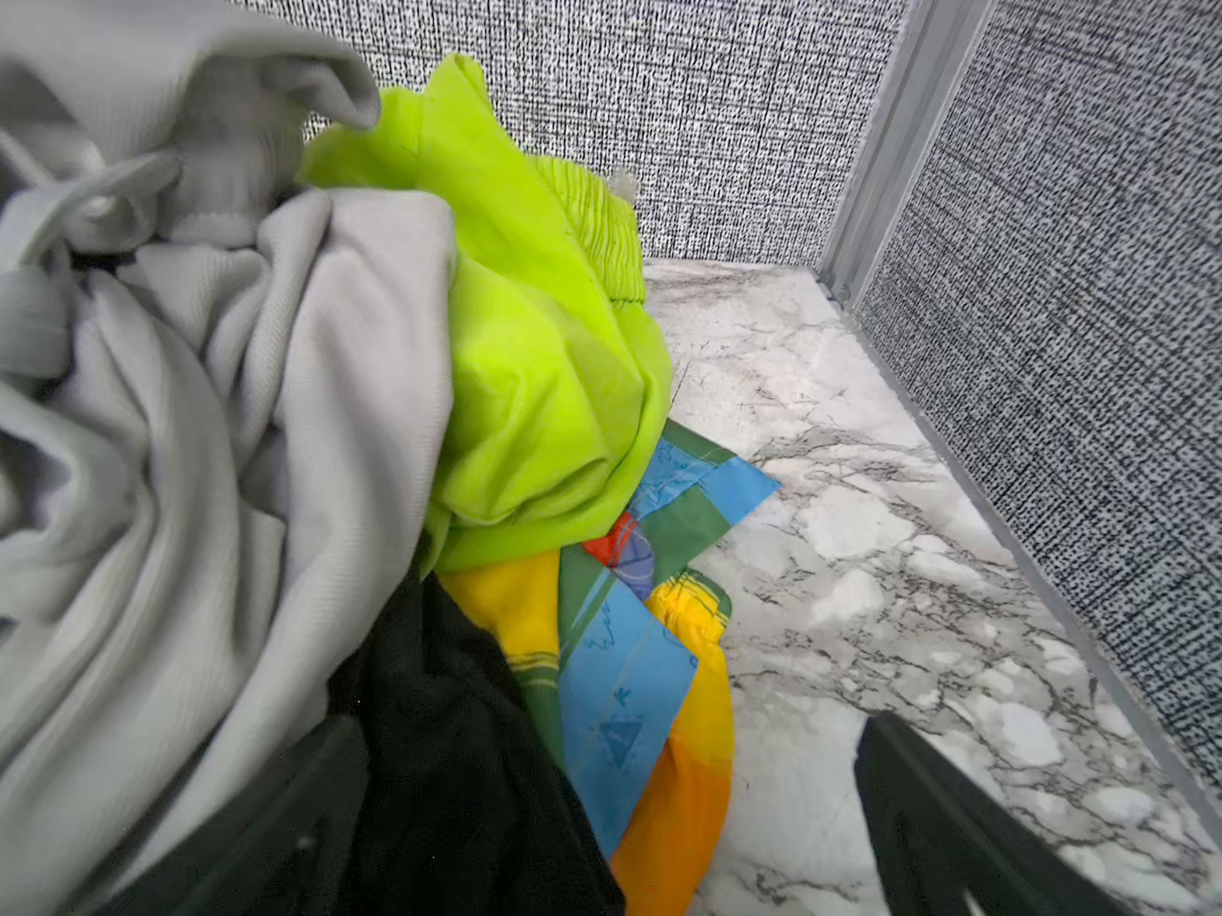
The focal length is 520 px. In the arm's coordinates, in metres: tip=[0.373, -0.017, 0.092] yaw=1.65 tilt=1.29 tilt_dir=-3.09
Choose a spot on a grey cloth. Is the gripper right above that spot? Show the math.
Grey cloth: at (164, 426)
Where the gripper would land: (589, 827)
Offset right in the picture: about -0.081 m
Offset up in the picture: about 0.036 m
Picture right, in the arm's axes = (cos(yaw), sin(yaw)) = (cos(1.65), sin(1.65)) = (-0.079, 0.997)
Picture up, in the arm's axes = (-sin(yaw), cos(yaw)) = (-0.997, -0.079)
Move = offset right * picture right + offset up * picture up = -0.081 * (-0.079, 0.997) + 0.036 * (-0.997, -0.079) = (-0.029, -0.084) m
Target = tip + move = (0.373, -0.017) + (-0.029, -0.084) = (0.344, -0.101) m
Distance to move = sqrt((-0.029)^2 + (-0.084)^2) = 0.089 m
Lined up (within 0.02 m)? 0.089 >= 0.02, so no
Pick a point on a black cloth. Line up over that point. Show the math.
Black cloth: at (476, 848)
Where the gripper would land: (589, 827)
Offset right in the picture: about -0.025 m
Offset up in the picture: about -0.007 m
Picture right, in the arm's axes = (cos(yaw), sin(yaw)) = (cos(1.65), sin(1.65)) = (-0.079, 0.997)
Picture up, in the arm's axes = (-sin(yaw), cos(yaw)) = (-0.997, -0.079)
Move = offset right * picture right + offset up * picture up = -0.025 * (-0.079, 0.997) + (-0.007) * (-0.997, -0.079) = (0.009, -0.024) m
Target = tip + move = (0.373, -0.017) + (0.009, -0.024) = (0.382, -0.041) m
Distance to move = sqrt(0.009^2 + (-0.024)^2) = 0.026 m
Lined up before moving (within 0.02 m)? 0.026 >= 0.02, so no
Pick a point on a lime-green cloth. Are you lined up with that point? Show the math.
Lime-green cloth: at (559, 345)
Where the gripper would land: (589, 827)
Offset right in the picture: about -0.015 m
Offset up in the picture: about 0.089 m
Picture right, in the arm's axes = (cos(yaw), sin(yaw)) = (cos(1.65), sin(1.65)) = (-0.079, 0.997)
Picture up, in the arm's axes = (-sin(yaw), cos(yaw)) = (-0.997, -0.079)
Move = offset right * picture right + offset up * picture up = -0.015 * (-0.079, 0.997) + 0.089 * (-0.997, -0.079) = (-0.088, -0.022) m
Target = tip + move = (0.373, -0.017) + (-0.088, -0.022) = (0.285, -0.039) m
Distance to move = sqrt((-0.088)^2 + (-0.022)^2) = 0.091 m
Lined up (within 0.02 m)? 0.091 >= 0.02, so no
